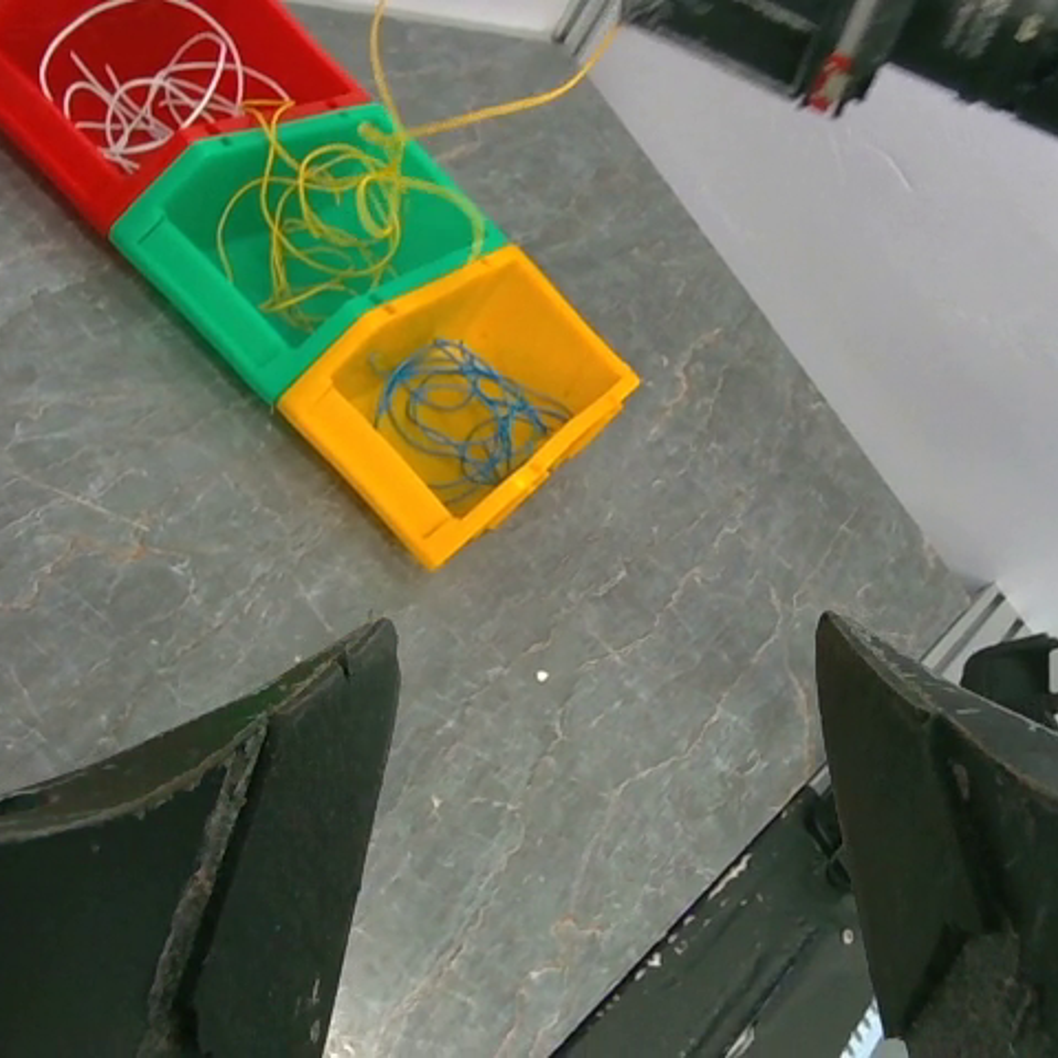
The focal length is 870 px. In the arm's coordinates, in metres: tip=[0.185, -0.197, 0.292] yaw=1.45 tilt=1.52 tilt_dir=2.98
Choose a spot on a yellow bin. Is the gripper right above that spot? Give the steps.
Yellow bin: at (499, 307)
Going straight down, the gripper lands at: (231, 943)
Error right in the picture ~ 0.062 m
Error up in the picture ~ 0.373 m
Picture right, in the arm's axes = (cos(yaw), sin(yaw)) = (cos(1.45), sin(1.45)) = (0.121, 0.993)
Picture up, in the arm's axes = (-sin(yaw), cos(yaw)) = (-0.993, 0.121)
Move = error right * picture right + error up * picture up = 0.062 * (0.121, 0.993) + 0.373 * (-0.993, 0.121) = (-0.363, 0.107) m
New position = tip + move = (0.185, -0.197) + (-0.363, 0.107) = (-0.178, -0.090) m
Distance to move = sqrt((-0.363)**2 + 0.107**2) = 0.378 m
Lined up (within 0.02 m)? 0.378 >= 0.02, so no
